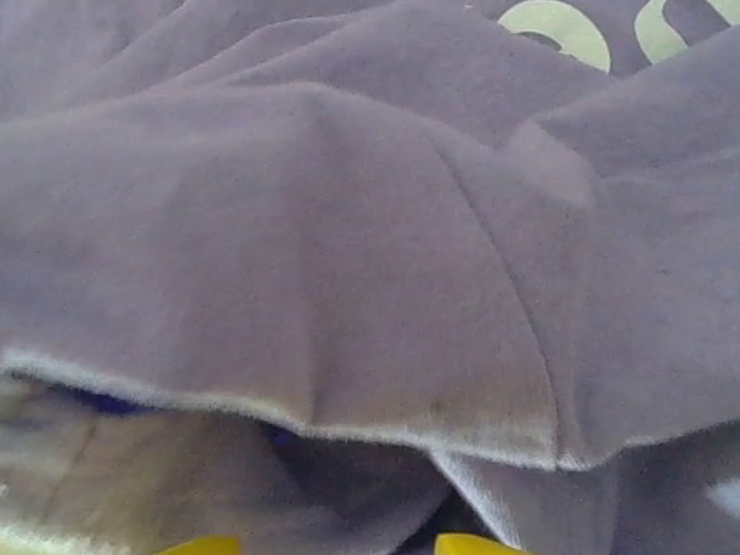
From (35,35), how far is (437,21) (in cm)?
22.6

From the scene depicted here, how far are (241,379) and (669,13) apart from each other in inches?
5.69

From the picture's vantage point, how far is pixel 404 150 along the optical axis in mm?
117

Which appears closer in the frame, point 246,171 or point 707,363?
point 246,171

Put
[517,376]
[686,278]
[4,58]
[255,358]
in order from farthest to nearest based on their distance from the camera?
[4,58]
[686,278]
[517,376]
[255,358]

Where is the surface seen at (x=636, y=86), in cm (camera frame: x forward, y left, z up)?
(14.9, -5.5, 4.0)

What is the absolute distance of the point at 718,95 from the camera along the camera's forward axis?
14.5 cm

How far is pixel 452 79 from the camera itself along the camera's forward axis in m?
0.172

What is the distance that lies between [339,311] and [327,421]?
0.016 metres

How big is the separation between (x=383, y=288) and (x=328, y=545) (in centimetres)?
5.0

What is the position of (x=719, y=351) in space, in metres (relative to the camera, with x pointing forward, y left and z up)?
(0.122, -0.061, -0.013)

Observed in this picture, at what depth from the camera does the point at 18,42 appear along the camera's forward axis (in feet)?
1.048

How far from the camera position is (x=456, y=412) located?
104 mm

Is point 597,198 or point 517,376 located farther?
point 597,198

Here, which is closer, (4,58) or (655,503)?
(655,503)

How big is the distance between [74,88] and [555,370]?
24.9cm

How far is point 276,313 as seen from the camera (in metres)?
0.094

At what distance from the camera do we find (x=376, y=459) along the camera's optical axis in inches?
5.11

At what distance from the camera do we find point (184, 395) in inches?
3.15

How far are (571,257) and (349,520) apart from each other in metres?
0.062

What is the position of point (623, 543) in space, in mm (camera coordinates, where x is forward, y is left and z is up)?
(150, -55, -58)

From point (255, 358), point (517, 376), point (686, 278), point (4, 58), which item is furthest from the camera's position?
point (4, 58)

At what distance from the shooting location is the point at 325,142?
0.363 feet
